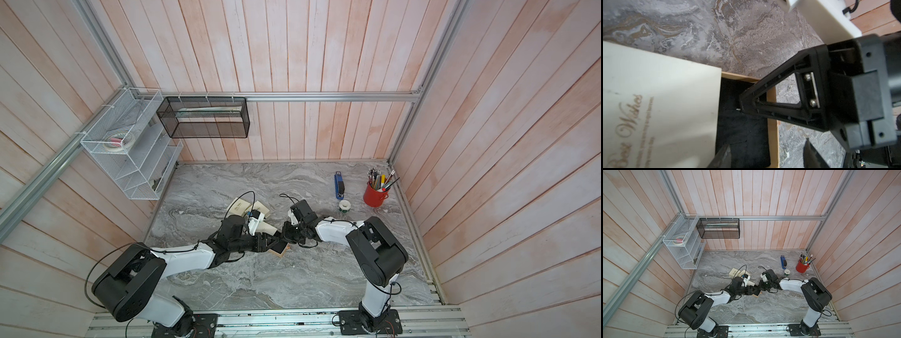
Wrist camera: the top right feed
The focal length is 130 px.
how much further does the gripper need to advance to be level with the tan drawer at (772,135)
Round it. 4 cm
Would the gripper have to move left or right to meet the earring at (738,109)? left
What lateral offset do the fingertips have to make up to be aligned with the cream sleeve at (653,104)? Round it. left by 7 cm
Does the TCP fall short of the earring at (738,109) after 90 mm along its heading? nope
